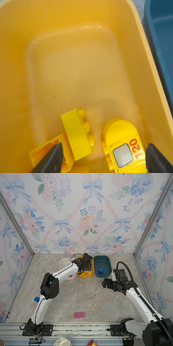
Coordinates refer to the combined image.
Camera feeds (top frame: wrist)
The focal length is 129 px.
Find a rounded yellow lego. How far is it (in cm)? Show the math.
Pixel: (123, 168)
Edges: (105, 158), (142, 145)
Apparent size = sqrt((142 - 105)**2 + (158 - 145)**2) = 39 px
True size ~ 4.3 cm
Distance from the camera = focal length * true size / apparent size = 129 * 4.3 / 39 = 14.2 cm
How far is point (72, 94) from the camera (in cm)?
18.2
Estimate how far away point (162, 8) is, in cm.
19.5
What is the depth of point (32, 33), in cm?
18.1
